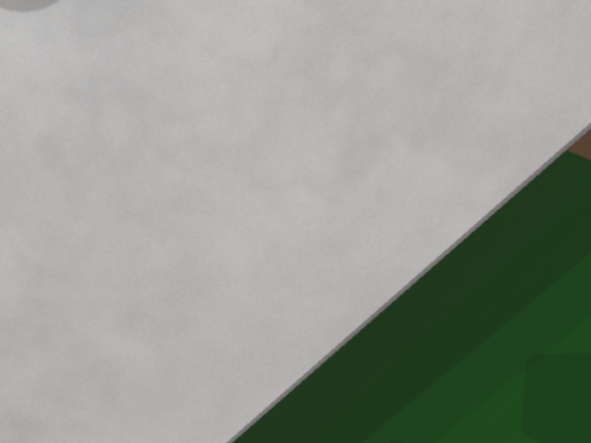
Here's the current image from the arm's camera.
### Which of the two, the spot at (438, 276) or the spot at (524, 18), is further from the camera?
the spot at (438, 276)

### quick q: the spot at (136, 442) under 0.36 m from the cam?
yes

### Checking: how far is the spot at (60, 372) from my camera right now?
0.241 m

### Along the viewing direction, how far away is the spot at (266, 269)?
0.237 m

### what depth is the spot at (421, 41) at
0.225 m

